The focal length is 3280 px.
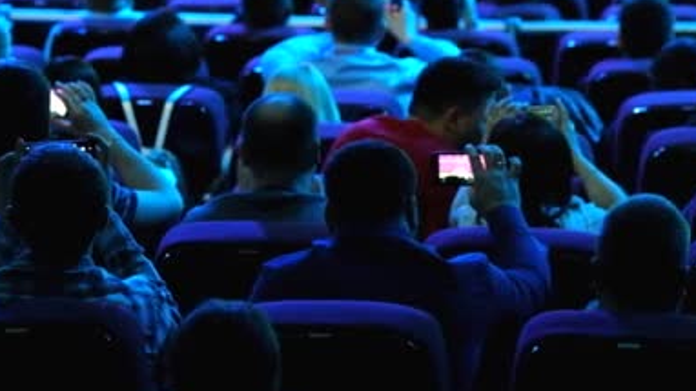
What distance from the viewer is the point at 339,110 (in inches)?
443

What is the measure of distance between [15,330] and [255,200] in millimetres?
2064

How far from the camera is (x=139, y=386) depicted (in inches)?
263

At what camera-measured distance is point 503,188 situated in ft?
25.6

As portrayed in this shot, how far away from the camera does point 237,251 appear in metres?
7.89

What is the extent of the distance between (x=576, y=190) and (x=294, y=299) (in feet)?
9.27

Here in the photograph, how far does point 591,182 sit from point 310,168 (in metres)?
0.92

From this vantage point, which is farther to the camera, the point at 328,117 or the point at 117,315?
the point at 328,117

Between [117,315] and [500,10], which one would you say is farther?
[500,10]

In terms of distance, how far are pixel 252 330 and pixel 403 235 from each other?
5.23ft

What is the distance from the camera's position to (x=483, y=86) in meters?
9.65

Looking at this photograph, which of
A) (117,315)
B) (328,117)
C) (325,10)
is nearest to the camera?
(117,315)

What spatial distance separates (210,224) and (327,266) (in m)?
0.63

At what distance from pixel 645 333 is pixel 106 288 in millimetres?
1292

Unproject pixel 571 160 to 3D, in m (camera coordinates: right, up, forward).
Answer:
(0.59, 0.09, 8.63)

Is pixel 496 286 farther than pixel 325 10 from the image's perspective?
No

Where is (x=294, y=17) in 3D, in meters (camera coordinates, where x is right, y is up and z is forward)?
(-0.24, 0.80, 14.67)

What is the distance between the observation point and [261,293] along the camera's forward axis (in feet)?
24.4

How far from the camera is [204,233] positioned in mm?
7909

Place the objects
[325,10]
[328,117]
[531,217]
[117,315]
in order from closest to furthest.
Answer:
[117,315] → [531,217] → [328,117] → [325,10]

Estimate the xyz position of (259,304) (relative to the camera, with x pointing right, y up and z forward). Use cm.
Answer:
(-18, -22, 669)

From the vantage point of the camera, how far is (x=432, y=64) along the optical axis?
32.0ft

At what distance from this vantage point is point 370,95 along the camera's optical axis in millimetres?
11421
